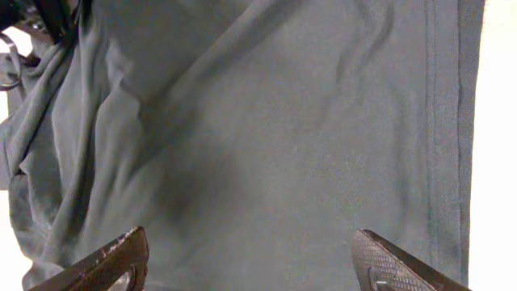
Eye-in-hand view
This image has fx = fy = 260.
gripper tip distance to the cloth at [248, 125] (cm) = 17
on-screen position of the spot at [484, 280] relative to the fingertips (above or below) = below
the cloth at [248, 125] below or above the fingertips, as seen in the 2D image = above
